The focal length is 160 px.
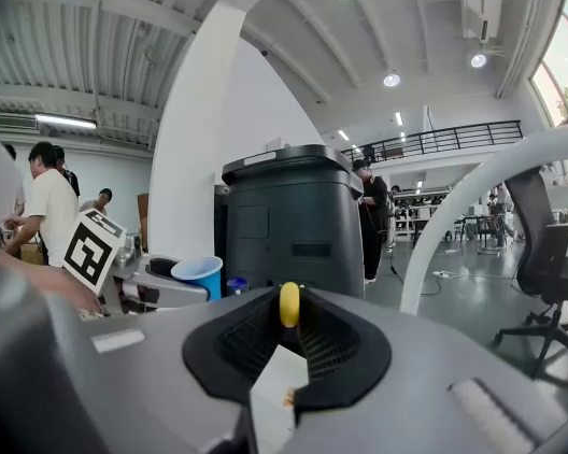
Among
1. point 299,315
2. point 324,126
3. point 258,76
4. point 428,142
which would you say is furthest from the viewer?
point 324,126

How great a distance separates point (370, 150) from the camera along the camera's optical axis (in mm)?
4585

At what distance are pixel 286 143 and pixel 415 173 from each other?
4.60 metres

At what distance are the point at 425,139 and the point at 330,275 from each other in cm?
581.8

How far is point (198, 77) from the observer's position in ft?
1.62

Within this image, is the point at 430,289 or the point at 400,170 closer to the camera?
the point at 430,289

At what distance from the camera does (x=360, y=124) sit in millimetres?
4574

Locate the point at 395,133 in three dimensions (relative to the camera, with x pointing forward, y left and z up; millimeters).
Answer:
(4372, -3905, 3173)

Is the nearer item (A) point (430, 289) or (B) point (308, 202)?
(B) point (308, 202)

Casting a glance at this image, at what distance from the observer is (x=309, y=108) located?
15.966 ft

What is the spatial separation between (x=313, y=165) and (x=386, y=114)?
5878 millimetres

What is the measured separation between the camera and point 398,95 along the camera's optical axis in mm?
3332

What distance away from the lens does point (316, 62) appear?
318.4 centimetres

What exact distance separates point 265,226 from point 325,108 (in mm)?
6220

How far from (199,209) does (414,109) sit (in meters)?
6.34

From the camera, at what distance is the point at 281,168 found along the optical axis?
526mm

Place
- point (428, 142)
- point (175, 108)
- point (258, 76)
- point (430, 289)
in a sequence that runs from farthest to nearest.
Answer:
point (428, 142)
point (258, 76)
point (430, 289)
point (175, 108)

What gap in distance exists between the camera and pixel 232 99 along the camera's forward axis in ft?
4.90

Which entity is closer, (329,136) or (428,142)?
(428,142)

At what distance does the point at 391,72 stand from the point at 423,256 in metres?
5.99

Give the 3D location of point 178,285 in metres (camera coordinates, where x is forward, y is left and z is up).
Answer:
(0.176, 0.128, -0.073)

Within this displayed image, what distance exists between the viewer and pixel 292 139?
82.64 inches

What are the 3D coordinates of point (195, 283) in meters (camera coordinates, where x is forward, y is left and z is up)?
(0.194, 0.114, -0.075)
